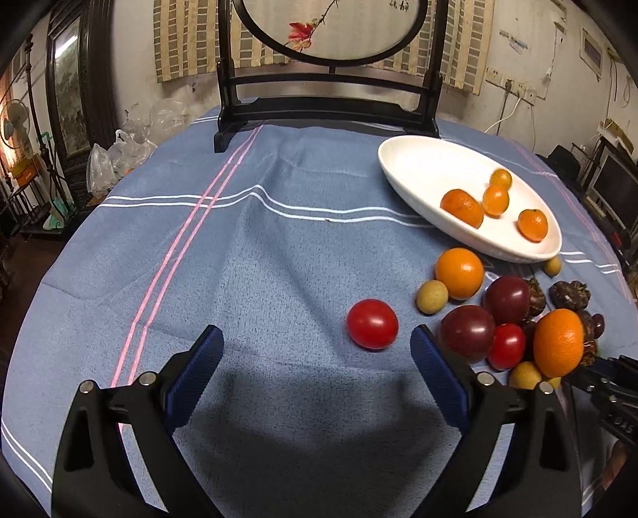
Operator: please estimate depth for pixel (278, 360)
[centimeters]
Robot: Approx. 13.1 cm
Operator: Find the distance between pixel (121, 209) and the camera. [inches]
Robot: Approx. 8.4 in
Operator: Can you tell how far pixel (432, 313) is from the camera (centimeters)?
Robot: Approx. 15.8 cm
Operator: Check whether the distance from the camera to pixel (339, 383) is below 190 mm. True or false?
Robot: True
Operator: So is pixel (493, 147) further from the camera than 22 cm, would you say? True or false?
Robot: True
